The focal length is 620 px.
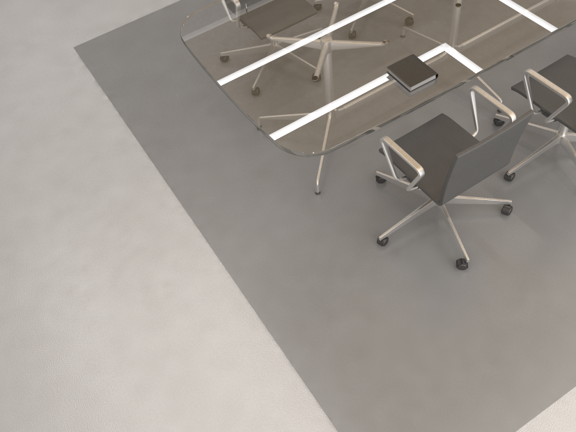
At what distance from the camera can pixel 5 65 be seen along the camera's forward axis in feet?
14.8

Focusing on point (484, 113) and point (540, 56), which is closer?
point (484, 113)

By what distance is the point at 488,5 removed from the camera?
319cm

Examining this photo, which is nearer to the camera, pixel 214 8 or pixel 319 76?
pixel 319 76

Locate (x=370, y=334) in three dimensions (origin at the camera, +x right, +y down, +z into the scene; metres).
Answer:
(0.39, 0.56, 2.93)

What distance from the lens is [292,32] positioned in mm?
3217

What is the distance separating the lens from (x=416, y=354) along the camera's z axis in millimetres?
2851

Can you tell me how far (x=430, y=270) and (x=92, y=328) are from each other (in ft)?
5.65

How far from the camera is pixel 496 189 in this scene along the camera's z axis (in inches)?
133

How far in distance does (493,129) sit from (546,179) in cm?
45

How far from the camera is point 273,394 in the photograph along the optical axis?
2806mm

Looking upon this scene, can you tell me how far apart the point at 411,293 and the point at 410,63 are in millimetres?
1111

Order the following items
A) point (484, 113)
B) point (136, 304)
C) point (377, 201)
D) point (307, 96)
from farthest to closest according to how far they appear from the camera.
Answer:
point (484, 113) → point (377, 201) → point (136, 304) → point (307, 96)

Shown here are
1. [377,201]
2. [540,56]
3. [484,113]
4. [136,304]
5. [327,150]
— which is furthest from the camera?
[540,56]

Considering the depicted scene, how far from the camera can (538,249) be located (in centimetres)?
312

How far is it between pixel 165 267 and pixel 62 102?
1644mm

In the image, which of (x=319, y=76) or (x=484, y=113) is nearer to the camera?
(x=319, y=76)

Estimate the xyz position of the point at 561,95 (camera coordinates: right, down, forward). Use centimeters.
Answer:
(126, -56, 286)

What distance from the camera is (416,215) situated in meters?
3.22

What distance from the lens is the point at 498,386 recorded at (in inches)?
107

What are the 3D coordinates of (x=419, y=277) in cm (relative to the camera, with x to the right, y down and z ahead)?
(65, 31, 309)

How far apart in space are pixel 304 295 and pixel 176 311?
65cm

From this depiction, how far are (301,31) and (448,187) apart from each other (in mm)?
1167
